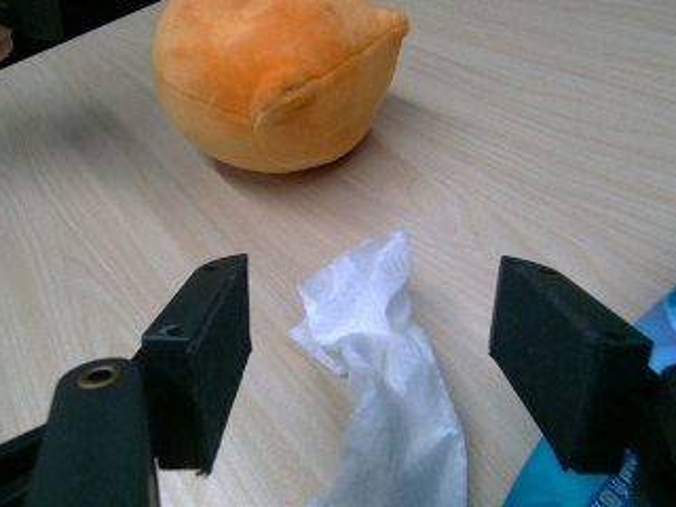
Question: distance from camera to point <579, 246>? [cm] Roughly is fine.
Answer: 22

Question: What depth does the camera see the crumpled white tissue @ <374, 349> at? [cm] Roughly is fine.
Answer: 18

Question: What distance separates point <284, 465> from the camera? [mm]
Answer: 172

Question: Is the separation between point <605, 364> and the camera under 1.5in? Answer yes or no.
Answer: No

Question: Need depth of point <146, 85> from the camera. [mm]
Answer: 400

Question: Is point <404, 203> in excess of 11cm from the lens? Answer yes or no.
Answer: Yes

